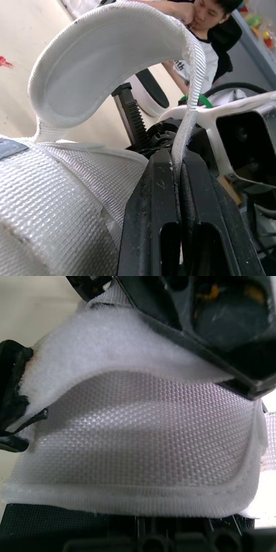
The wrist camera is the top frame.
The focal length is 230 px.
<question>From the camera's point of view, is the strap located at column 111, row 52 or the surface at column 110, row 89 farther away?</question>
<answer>Looks like the surface at column 110, row 89.</answer>
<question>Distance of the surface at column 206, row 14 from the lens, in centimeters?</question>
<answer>Roughly 94.9 cm from the viewpoint.</answer>
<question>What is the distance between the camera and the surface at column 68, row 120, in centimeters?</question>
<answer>Estimated at 12.0 cm.</answer>
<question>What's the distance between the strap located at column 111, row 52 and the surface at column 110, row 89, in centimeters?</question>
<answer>3.1 cm</answer>
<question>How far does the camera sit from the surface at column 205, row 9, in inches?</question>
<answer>The surface at column 205, row 9 sits about 36.8 in away.</answer>
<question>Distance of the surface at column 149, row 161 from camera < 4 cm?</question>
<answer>no</answer>
